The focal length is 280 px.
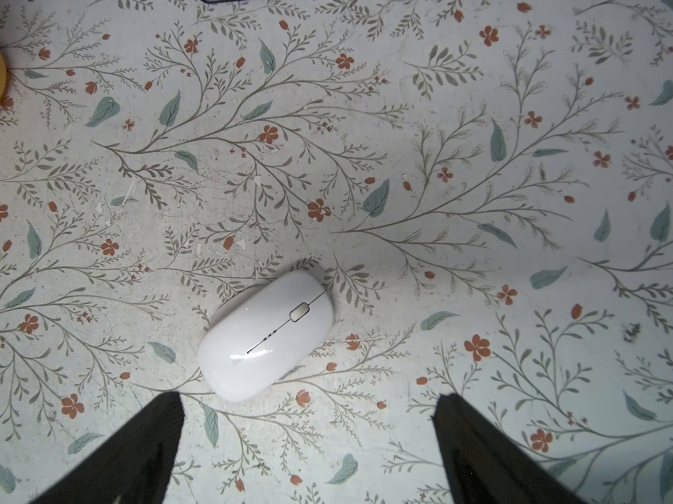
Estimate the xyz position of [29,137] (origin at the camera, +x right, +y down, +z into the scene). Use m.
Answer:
(-0.279, -0.098, 0.231)

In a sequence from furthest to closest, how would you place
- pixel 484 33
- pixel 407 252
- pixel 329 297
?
pixel 484 33
pixel 407 252
pixel 329 297

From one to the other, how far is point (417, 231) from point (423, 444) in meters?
0.158

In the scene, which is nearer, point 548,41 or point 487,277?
point 487,277

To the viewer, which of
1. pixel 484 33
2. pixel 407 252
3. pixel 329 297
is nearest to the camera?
pixel 329 297

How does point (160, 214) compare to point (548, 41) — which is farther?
point (548, 41)

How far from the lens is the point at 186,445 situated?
21.9 cm

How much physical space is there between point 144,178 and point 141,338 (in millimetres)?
129

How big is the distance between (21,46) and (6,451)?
0.335 metres

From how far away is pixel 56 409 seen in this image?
214 millimetres

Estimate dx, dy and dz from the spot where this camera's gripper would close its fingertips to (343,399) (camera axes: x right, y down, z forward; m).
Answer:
(0.012, 0.062, 0.135)

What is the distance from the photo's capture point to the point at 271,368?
0.202 m

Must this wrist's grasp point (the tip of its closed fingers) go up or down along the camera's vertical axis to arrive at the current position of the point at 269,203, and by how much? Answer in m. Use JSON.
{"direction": "up", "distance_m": 0.089}

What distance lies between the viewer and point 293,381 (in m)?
0.229

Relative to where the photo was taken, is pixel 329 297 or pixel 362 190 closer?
pixel 329 297

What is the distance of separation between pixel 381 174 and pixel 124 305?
9.55 inches

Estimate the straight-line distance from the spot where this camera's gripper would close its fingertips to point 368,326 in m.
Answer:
0.145

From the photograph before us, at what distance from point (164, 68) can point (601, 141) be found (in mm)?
390

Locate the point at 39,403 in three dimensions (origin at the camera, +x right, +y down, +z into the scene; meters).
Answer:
(-0.245, 0.117, 0.214)

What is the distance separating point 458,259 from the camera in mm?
246

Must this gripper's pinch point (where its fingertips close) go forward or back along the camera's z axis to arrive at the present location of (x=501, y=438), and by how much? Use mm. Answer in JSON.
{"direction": "back", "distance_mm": 20}

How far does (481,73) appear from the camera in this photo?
26.1cm

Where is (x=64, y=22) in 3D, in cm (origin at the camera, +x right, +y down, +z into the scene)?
(-25.8, -20.3, 24.1)

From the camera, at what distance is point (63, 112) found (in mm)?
235

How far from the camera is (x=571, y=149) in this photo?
260 millimetres

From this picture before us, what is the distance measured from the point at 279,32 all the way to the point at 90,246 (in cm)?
24.6

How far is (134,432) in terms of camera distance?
0.071 metres
